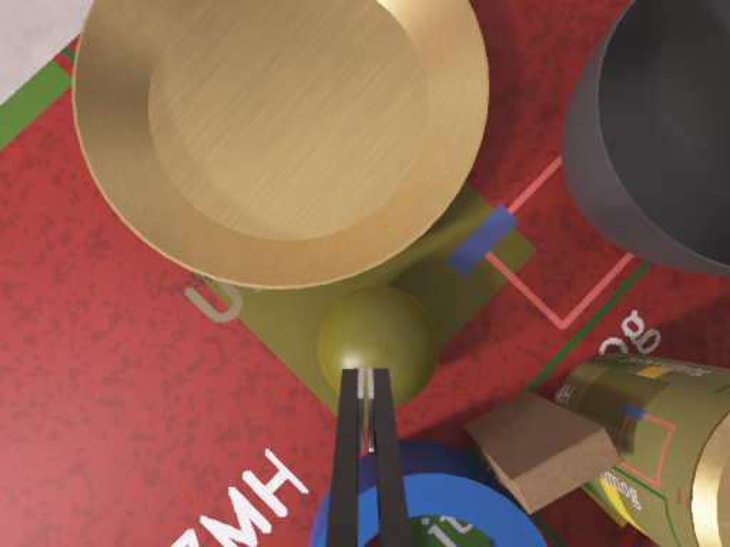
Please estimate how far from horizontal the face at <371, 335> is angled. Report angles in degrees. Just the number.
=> 16
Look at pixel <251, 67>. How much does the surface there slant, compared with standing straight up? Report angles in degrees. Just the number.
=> 90
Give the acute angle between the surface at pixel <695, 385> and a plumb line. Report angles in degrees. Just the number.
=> 0
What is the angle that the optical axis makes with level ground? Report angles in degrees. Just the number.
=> 85
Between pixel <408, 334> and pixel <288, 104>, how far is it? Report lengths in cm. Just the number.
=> 14
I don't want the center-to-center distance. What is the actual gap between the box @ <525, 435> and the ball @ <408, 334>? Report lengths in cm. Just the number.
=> 3
